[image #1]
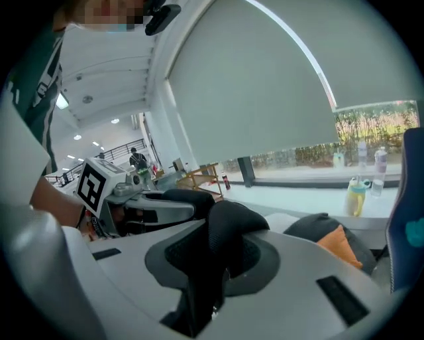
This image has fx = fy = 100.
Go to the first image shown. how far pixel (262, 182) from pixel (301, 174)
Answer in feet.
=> 1.3
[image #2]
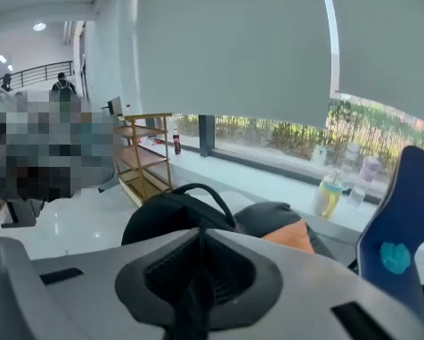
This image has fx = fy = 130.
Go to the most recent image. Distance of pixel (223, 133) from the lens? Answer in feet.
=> 4.0
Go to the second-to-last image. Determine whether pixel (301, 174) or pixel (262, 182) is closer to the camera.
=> pixel (301, 174)
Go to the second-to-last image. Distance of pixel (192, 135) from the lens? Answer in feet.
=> 5.3
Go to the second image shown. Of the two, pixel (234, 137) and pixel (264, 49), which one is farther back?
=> pixel (234, 137)
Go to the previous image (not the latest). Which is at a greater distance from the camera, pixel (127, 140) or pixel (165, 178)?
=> pixel (127, 140)
